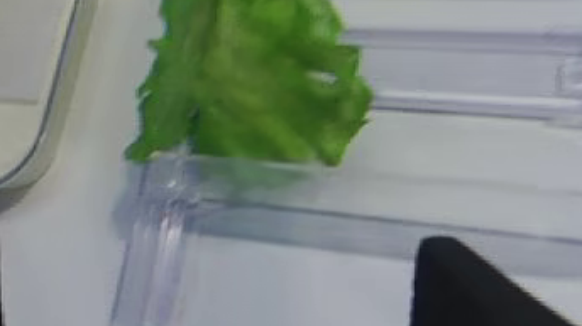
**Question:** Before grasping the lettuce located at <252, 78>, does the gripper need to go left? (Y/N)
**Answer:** N

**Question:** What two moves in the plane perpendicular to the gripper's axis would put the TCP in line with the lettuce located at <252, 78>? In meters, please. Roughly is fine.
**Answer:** right: 0.01 metres, down: 0.03 metres

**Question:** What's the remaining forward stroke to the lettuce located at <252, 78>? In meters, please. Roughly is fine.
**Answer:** 0.17 metres

